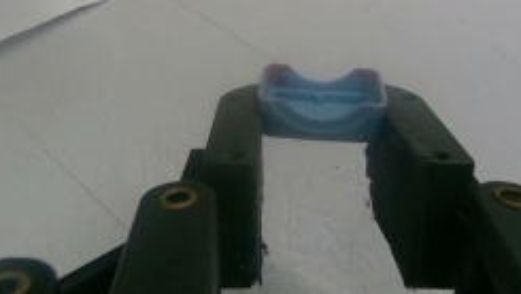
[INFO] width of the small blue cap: 0.4 inches
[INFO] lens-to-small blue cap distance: 3.2 inches
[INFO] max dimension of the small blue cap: 0.9 inches
